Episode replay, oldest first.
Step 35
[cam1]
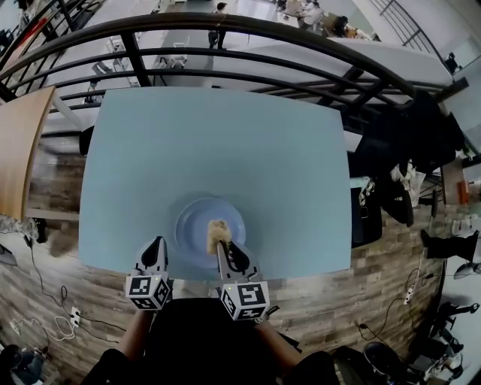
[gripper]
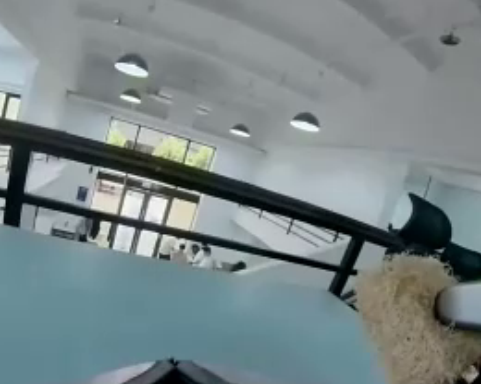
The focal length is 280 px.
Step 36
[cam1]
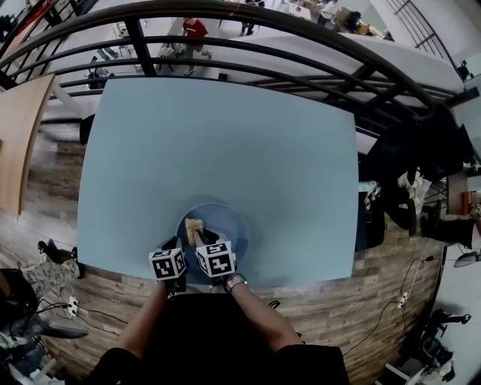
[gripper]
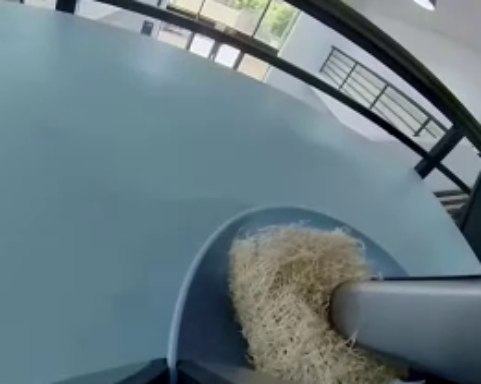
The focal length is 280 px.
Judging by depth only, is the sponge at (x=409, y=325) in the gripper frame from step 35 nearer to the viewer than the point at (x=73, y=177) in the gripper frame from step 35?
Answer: yes
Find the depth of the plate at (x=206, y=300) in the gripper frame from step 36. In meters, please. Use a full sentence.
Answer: The range from the camera to the plate at (x=206, y=300) in the gripper frame from step 36 is 0.14 metres.
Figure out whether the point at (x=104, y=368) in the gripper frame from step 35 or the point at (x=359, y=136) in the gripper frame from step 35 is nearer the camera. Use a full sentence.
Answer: Weighing the point at (x=359, y=136) in the gripper frame from step 35 against the point at (x=104, y=368) in the gripper frame from step 35 for camera distance, the nearer is the point at (x=104, y=368) in the gripper frame from step 35.
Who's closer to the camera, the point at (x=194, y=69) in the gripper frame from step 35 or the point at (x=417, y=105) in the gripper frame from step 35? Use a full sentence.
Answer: In the depth comparison of the point at (x=194, y=69) in the gripper frame from step 35 and the point at (x=417, y=105) in the gripper frame from step 35, the closer one is the point at (x=417, y=105) in the gripper frame from step 35.
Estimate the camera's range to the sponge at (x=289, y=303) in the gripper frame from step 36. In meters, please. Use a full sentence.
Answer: Looking through the camera, the sponge at (x=289, y=303) in the gripper frame from step 36 is about 0.12 metres away.
